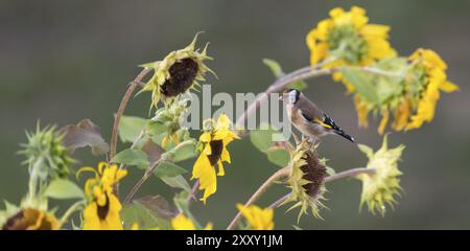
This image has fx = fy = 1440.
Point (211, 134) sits 1.8 m from the camera.
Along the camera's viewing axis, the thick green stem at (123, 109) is 1.9 m out.
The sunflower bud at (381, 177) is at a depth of 2.0 m.
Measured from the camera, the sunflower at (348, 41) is 2.4 m away.
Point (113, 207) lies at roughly 1.7 m from the camera.
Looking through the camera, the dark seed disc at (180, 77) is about 1.9 m away.
